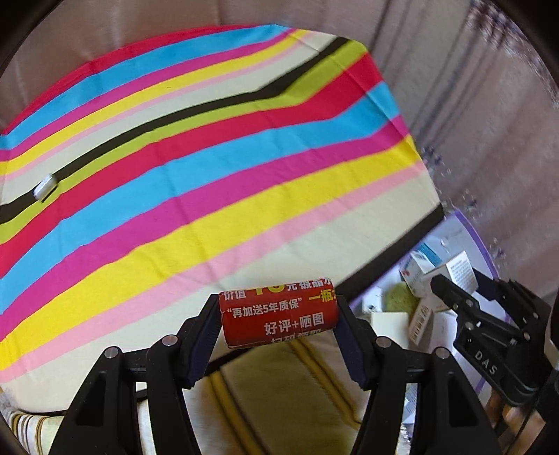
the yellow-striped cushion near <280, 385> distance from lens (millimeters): 115
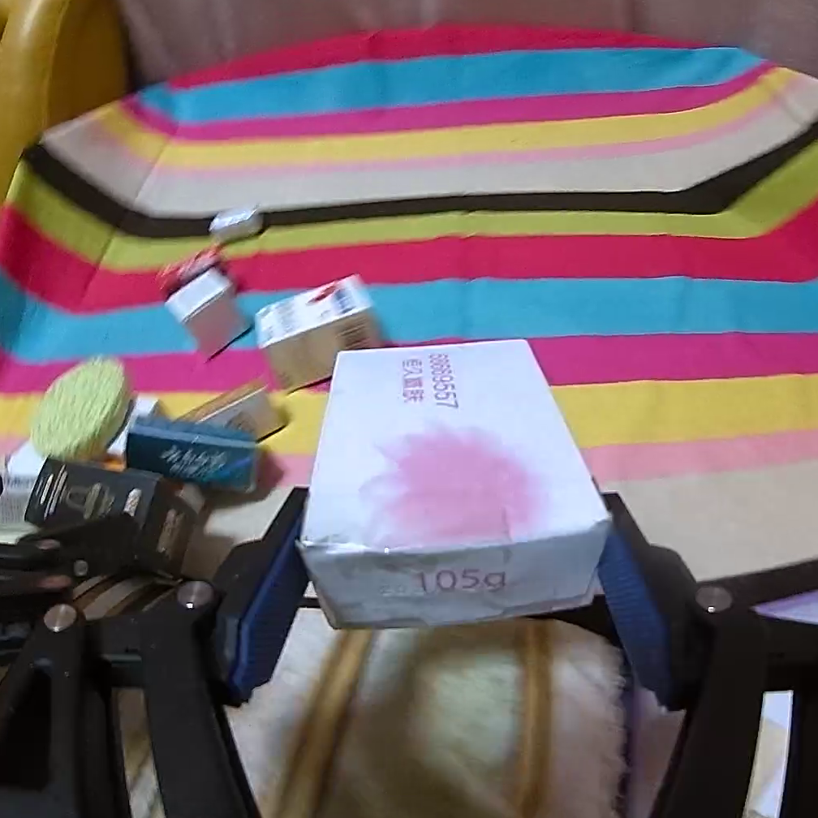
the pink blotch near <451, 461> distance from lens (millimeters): 116
